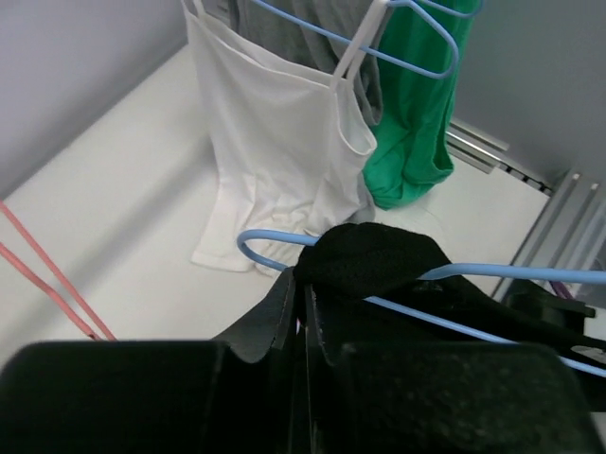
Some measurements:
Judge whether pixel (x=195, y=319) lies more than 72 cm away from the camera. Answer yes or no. No.
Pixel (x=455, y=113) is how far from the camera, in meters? 0.608 m.
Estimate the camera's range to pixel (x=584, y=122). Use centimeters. 51.2 cm.
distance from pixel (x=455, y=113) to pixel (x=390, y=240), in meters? 0.557 m.
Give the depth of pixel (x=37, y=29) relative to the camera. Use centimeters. 53.9 cm.
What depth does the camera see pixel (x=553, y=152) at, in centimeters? 58.3 cm.
